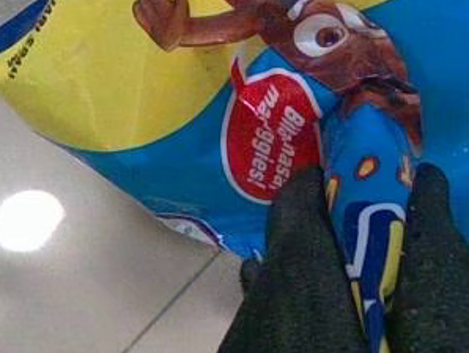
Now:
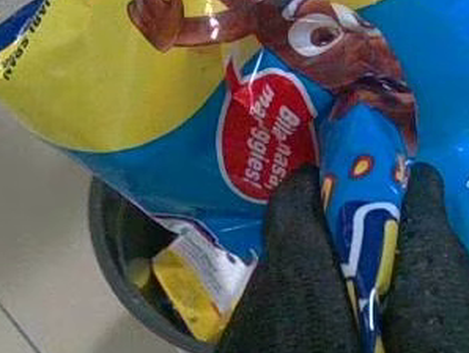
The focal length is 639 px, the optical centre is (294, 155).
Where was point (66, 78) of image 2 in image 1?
moved
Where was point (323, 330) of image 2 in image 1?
on the gripper
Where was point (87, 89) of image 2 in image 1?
moved
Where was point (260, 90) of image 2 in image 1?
moved
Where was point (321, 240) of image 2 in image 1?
on the gripper
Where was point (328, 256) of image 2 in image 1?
on the gripper
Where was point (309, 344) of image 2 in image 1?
on the gripper
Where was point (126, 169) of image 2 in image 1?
on the gripper
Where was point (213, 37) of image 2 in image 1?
moved
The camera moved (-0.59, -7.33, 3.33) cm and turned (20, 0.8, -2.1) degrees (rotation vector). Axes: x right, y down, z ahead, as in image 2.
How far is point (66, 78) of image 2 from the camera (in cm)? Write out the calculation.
Match in image 1: it moved, so can't triangulate
Depth by eye ≈ 9.0 cm
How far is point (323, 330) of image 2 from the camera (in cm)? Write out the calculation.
Match in image 1: it moves with the camera, so can't triangulate
Depth by eye ≈ 6.2 cm
